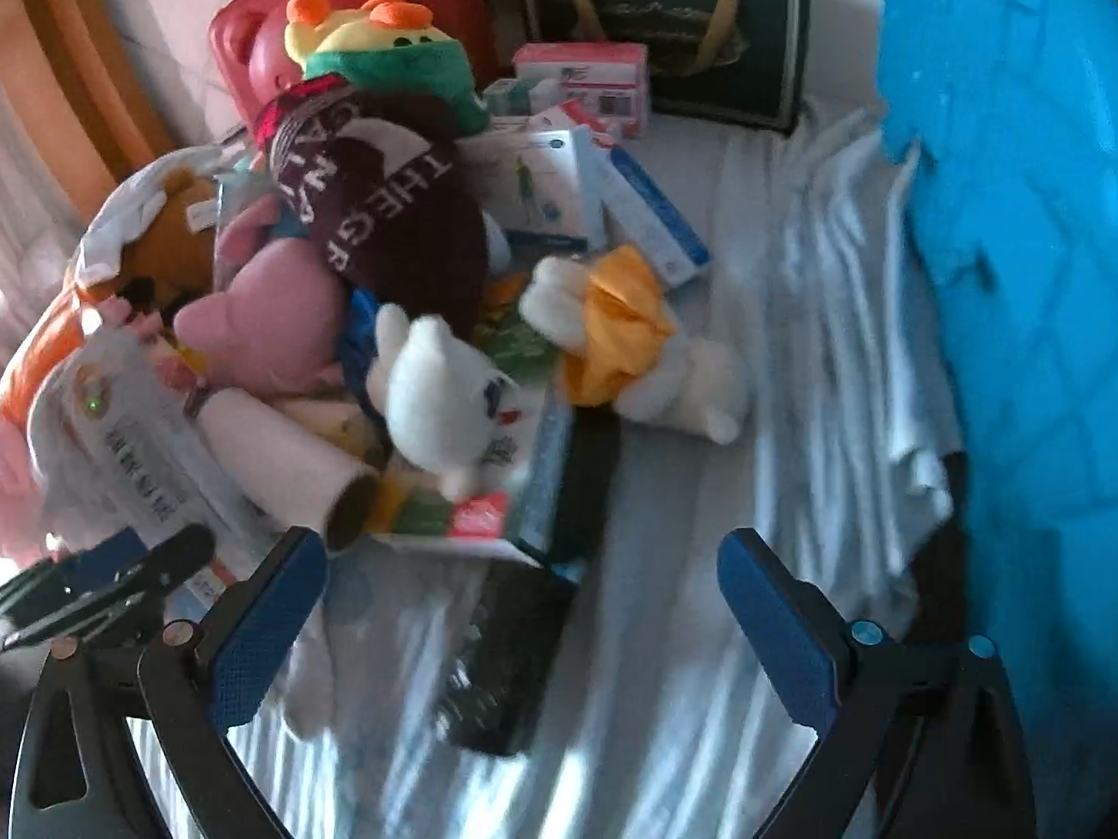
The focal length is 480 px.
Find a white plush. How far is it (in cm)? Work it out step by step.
Location: (431, 382)
Edge pixels: (420, 468), (444, 321)
Apparent span = √((444 - 420)² + (468 - 321)²) = 149 px
True span ≈ 5.3 cm
Distance = focal length × true span / apparent span = 480 × 5.3 / 149 = 17.1 cm
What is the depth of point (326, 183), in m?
0.203
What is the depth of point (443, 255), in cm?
21.6
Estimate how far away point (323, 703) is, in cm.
16.3
